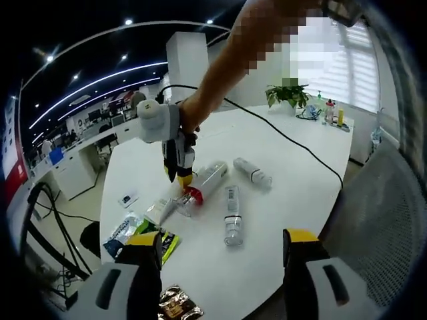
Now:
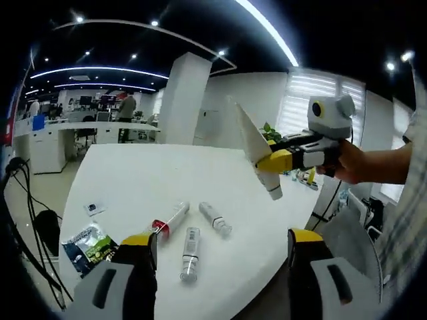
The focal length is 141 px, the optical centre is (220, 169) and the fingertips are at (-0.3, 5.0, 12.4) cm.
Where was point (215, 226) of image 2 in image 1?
[254, 180]
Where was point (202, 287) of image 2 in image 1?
[249, 246]
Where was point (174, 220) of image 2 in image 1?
[208, 183]
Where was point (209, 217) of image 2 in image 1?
[246, 172]
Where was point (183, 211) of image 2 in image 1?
[219, 174]
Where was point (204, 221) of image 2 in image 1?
[242, 177]
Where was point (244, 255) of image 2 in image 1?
[289, 205]
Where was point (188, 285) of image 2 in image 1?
[234, 249]
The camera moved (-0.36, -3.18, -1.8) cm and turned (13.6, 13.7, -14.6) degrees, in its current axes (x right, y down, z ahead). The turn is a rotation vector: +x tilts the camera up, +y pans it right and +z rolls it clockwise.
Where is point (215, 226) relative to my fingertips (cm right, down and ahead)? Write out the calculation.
In image 1: (254, 180)
Lens distortion: small
With the camera's turn undone = (254, 180) rotated by (-13.6, -13.7, 14.6) degrees = (212, 218)
Disparity in y = 218 - 226 = -8 px, too small to triangulate
Estimated depth ~ 32.9 cm
Right of the camera ~ -1.3 cm
Down from the camera ~ 14.1 cm
Offset = (right, down, depth) - fingertips = (-1.3, 14.1, 32.9) - (-0.3, 5.0, 12.4) = (-1.0, 9.1, 20.5) cm
If I closed now, would that point be between the fingertips? no
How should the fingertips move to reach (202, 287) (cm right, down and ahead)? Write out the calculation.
In image 1: (249, 246)
Lens distortion: too large to triangulate
Estimated depth ~ 17.1 cm
Right of the camera ~ -2.9 cm
Down from the camera ~ 19.4 cm
Offset = (right, down, depth) - fingertips = (-2.9, 19.4, 17.1) - (-0.3, 5.0, 12.4) = (-2.6, 14.4, 4.7) cm
If I closed now, would that point be between the fingertips? no
